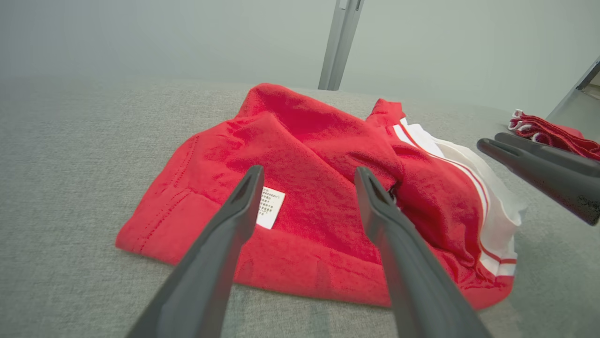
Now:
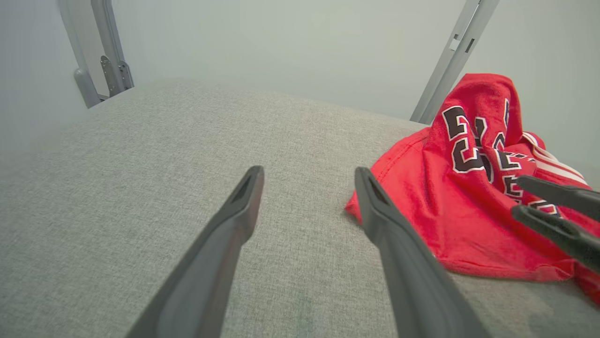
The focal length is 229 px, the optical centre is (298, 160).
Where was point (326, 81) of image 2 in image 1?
[221, 56]
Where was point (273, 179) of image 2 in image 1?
[106, 192]
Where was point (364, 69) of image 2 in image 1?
[259, 37]
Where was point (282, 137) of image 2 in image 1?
[130, 134]
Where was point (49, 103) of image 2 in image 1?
out of view
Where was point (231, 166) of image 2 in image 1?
[45, 189]
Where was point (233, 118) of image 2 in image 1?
[64, 121]
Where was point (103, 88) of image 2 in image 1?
out of view
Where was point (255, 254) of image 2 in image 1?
[65, 305]
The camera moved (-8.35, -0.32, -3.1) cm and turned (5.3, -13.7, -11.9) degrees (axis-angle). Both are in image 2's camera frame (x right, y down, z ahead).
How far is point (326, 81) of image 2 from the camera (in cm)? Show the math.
Match in image 1: (221, 56)
Lens distortion: small
Corrected for the turn = (221, 56) rotated by (-5.3, 13.7, 11.9) degrees = (299, 77)
Parallax in x = 299 - 326 = -27 px
Pixels from centre = 299 - 298 = 1 px
Depth = (focal length · move right - pixels from centre · move ahead) / parallax = (229 · (-8.35) - 1 · (-3.1)) / (-27) = (-1912.15 - (-3.1)) / (-27) = -1909.05 / (-27) = 70.7 cm
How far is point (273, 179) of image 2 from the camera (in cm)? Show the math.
Match in image 1: (106, 192)
Lens distortion: small
Corrected for the turn = (106, 192) rotated by (-5.3, 13.7, 11.9) degrees = (180, 178)
Parallax in x = 180 - 273 = -93 px
Pixels from centre = 180 - 298 = -118 px
Depth = (focal length · move right - pixels from centre · move ahead) / parallax = (229 · (-8.35) - (-118) · (-3.1)) / (-93) = (-1912.15 - 365.8) / (-93) = -2277.95 / (-93) = 24.5 cm
